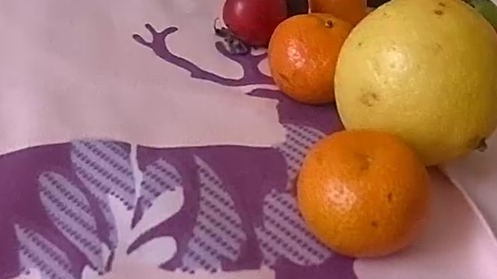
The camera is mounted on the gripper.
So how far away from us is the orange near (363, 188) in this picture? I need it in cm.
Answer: 16.8 cm
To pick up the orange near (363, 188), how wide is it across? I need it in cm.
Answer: 4.0 cm
